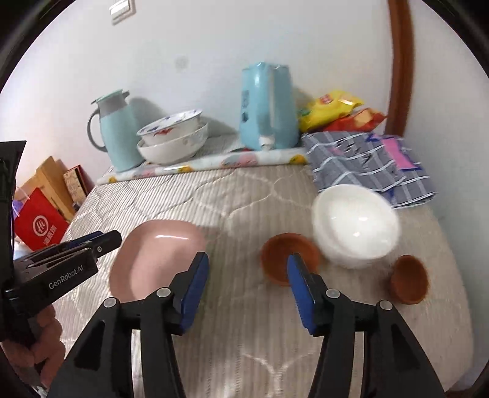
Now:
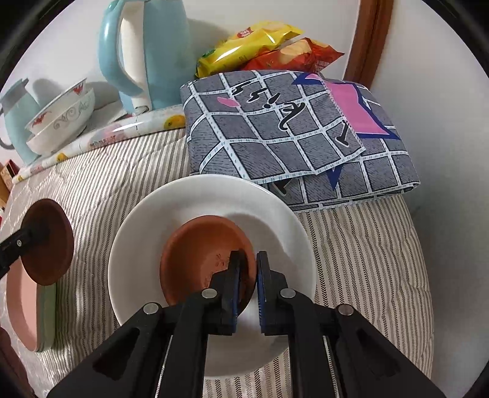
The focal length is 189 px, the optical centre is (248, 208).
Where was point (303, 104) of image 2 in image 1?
[372, 153]
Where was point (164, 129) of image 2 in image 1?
[288, 163]
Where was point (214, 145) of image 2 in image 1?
[339, 174]
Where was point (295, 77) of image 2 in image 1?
[366, 137]
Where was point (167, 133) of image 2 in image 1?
[290, 166]
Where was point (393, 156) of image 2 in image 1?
[421, 179]
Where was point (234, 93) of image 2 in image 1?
[337, 146]
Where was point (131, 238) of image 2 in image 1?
[320, 209]
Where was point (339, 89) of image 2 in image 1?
[388, 143]
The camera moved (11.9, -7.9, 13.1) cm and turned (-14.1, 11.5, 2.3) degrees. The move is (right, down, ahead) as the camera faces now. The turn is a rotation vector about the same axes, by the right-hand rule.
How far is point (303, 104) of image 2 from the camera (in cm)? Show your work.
Same point in image 1: (372, 153)
Lens distortion: too large to triangulate
Estimated depth ≈ 18.6 cm
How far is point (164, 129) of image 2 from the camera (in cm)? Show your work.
Same point in image 1: (288, 163)
Lens distortion: too large to triangulate
Estimated depth ≈ 22.6 cm
